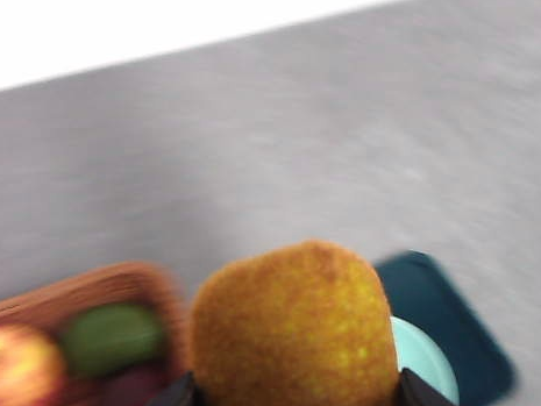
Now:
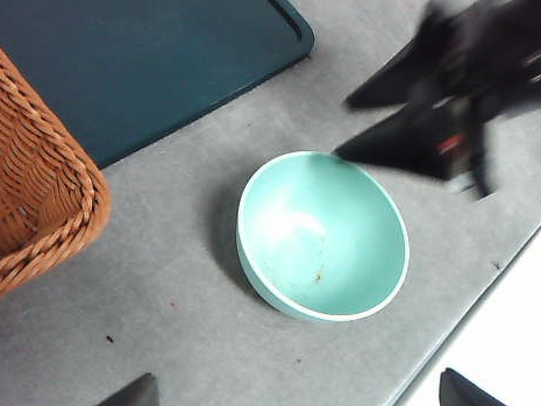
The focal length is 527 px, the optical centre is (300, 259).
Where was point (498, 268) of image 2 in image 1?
out of view
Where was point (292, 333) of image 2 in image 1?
out of view
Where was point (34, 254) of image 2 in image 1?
out of view
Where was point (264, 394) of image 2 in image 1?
out of view
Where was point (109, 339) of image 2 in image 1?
out of view
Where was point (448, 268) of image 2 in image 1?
out of view
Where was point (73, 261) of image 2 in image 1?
out of view
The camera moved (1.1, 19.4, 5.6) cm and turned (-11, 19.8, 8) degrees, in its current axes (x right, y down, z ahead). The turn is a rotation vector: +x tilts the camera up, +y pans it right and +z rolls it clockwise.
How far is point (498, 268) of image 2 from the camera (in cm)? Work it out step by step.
In image 1: out of view, so can't triangulate
Depth by eye: about 46.0 cm
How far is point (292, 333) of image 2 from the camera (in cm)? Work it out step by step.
In image 1: out of view, so can't triangulate
Depth by eye: about 36.8 cm
